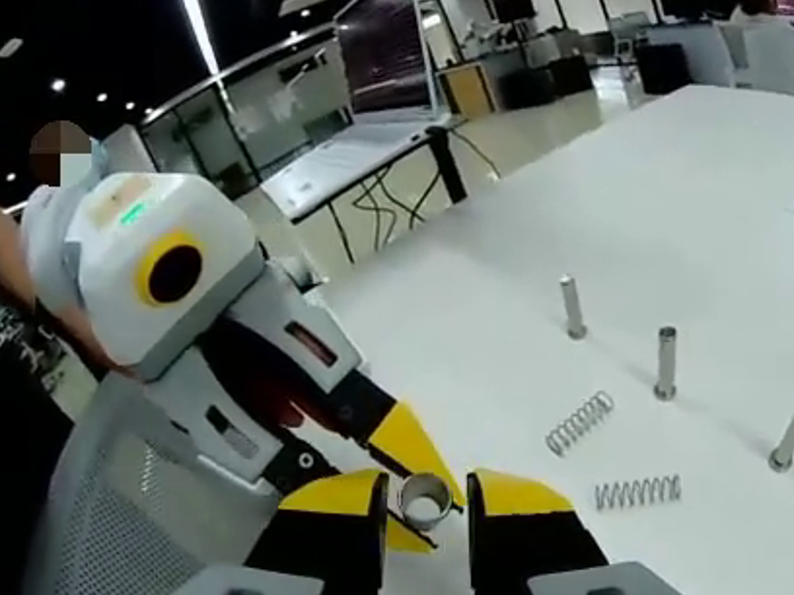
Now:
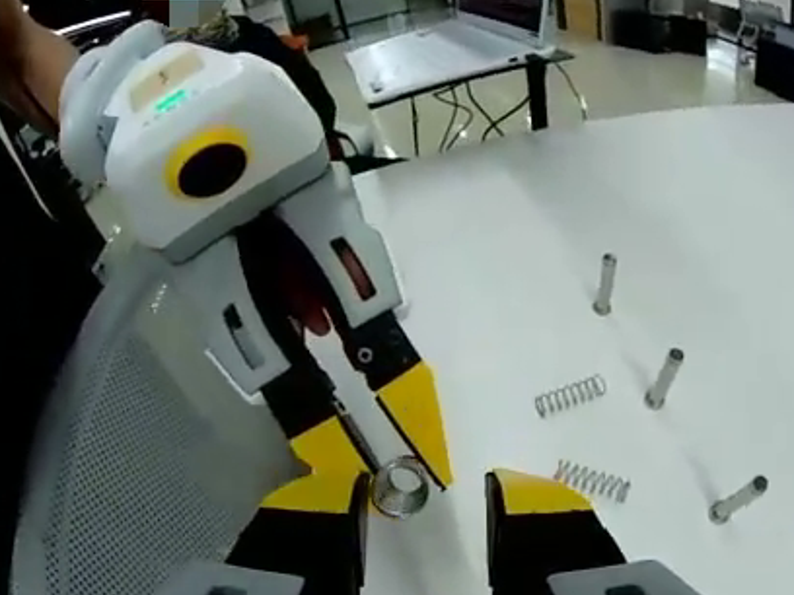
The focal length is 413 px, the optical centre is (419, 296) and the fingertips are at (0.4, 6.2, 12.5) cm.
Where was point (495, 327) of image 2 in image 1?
[477, 388]
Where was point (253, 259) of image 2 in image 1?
[221, 363]
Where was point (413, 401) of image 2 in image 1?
[404, 438]
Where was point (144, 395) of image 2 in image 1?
[132, 538]
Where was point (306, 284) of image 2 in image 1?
[275, 373]
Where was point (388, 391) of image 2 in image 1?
[378, 436]
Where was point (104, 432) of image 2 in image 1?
[97, 579]
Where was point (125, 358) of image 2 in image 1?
[105, 501]
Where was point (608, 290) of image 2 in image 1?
[577, 313]
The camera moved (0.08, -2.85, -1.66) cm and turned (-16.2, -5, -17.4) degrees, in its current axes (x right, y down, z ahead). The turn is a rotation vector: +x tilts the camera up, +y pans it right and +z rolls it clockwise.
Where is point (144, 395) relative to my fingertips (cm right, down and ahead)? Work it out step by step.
Same point in image 1: (132, 538)
Lens distortion: too large to triangulate
Estimated depth ≈ 23.9 cm
Right of the camera ≈ -19.4 cm
Down from the camera ≈ 7.0 cm
Offset = (right, down, depth) - fingertips = (-19.4, 7.0, 23.9) - (0.4, 6.2, 12.5) = (-19.8, 0.8, 11.4) cm
Would the fingertips close on that exact spot? no
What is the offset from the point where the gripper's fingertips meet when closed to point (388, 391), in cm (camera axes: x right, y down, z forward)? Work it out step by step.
Same point in image 1: (378, 436)
Lens distortion: small
Without the rotation = (378, 436) rotated by (16.2, 5, 17.4) degrees = (394, 303)
Parallax in y = 303 - 391 = -88 px
Pixels from centre = 303 - 296 = 7 px
Depth = (focal length * move down - pixels from centre * move ahead) / parallax = (413 * (-2.85) - 7 * (-1.66)) / (-88) = (-1177.05 - (-11.62)) / (-88) = -1165.43 / (-88) = 13.2 cm
Right of the camera = (x - centre x) * depth / focal length = (388 - 419) * 13.2 / 413 = -1.0 cm
Down from the camera = (y - centre y) * depth / focal length = (391 - 296) * 13.2 / 413 = 3.0 cm
Offset = (right, down, depth) - fingertips = (-1.0, 3.0, 13.2) - (0.4, 6.2, 12.5) = (-1.4, -3.2, 0.7) cm
Would the fingertips close on that exact spot? no
